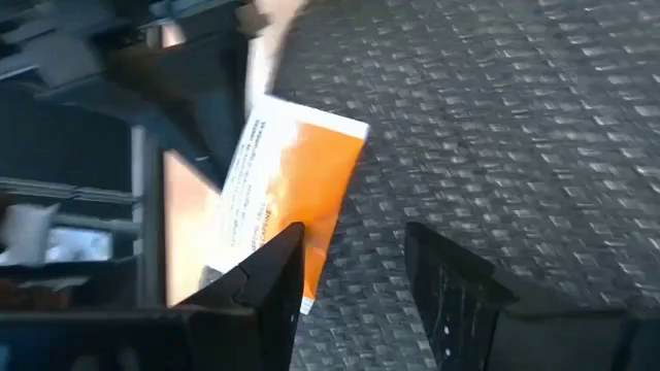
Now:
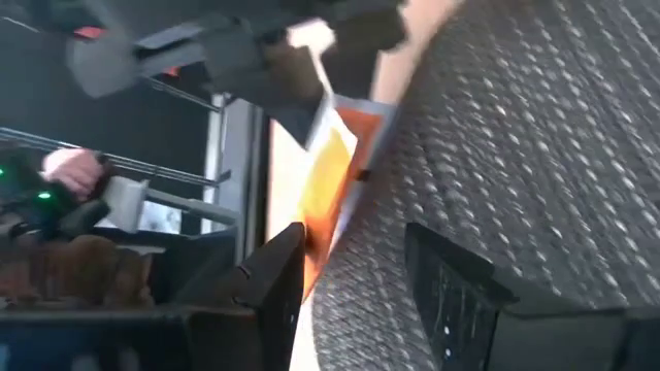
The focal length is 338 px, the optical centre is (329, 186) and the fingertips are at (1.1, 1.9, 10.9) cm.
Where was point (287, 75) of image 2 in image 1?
[141, 77]
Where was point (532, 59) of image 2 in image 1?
[369, 53]
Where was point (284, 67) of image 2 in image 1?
[138, 68]
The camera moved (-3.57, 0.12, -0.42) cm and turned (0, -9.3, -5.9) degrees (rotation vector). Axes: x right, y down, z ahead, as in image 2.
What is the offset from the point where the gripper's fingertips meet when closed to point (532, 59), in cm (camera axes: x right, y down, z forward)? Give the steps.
In image 1: (369, 53)
Lens distortion: small
Corrected for the turn = (369, 53) rotated by (0, 9.3, 5.9) degrees = (440, 56)
Parallax in x = 440 - 532 = -92 px
Pixels from centre = 440 - 329 = 111 px
Depth = (focal length × move right - pixels from centre × move ahead) / parallax = (338 × (-3.57) - 111 × (-0.42)) / (-92) = (-1206.66 - (-46.62)) / (-92) = -1160.04 / (-92) = 12.6 cm
Right of the camera = (x - centre x) × depth / focal length = (532 - 329) × 12.6 / 338 = 7.6 cm
Down from the camera = (y - centre y) × depth / focal length = (59 - 186) × 12.6 / 338 = -4.7 cm
From the fingertips = (right, down, depth) - fingertips = (7.6, -4.7, 12.6) - (1.1, 1.9, 10.9) = (6.5, -6.6, 1.7) cm
If I closed now, would that point be between the fingertips? no
